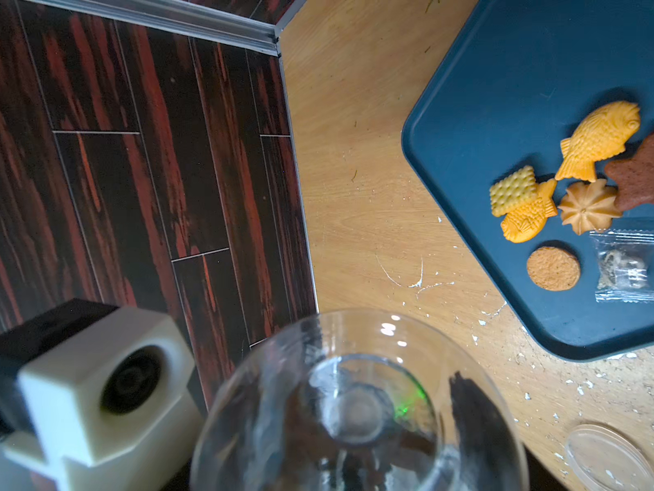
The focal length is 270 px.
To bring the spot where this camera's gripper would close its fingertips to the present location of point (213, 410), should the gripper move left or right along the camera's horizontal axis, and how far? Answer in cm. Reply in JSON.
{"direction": "left", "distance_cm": 4.0}

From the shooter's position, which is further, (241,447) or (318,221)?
(318,221)

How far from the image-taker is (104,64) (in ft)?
1.668

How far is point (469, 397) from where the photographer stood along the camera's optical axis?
0.231ft

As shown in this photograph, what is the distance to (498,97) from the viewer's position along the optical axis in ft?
0.842

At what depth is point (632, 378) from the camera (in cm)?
21.5

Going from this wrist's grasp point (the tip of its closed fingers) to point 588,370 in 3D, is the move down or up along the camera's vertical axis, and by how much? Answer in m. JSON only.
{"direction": "down", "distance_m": 0.062}

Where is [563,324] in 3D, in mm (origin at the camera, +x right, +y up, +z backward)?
(233, -73, -249)

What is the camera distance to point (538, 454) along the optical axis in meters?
0.298

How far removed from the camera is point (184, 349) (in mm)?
110

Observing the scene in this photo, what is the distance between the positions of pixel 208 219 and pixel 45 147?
25.2cm

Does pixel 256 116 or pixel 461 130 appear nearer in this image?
pixel 461 130

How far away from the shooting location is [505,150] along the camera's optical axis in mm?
261

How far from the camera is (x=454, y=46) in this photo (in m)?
0.276

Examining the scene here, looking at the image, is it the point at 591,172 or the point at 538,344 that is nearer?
the point at 591,172

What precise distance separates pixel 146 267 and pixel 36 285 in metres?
0.143

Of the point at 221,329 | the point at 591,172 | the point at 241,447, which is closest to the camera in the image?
the point at 241,447

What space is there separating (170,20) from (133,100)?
15.6 cm

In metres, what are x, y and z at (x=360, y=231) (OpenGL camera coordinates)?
(0.062, 0.024, -0.481)

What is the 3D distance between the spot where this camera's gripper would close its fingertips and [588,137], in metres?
0.255

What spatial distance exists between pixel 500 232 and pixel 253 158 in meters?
0.544

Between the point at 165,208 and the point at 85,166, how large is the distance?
126mm

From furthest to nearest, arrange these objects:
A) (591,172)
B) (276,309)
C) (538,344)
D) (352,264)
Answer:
1. (276,309)
2. (352,264)
3. (538,344)
4. (591,172)

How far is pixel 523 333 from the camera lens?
0.935 feet

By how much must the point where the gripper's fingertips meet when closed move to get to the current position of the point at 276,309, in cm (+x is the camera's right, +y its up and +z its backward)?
(-13.4, -10.2, -61.7)

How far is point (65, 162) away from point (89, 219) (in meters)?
0.090

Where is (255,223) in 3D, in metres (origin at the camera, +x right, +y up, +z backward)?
(-0.164, 0.050, -0.668)
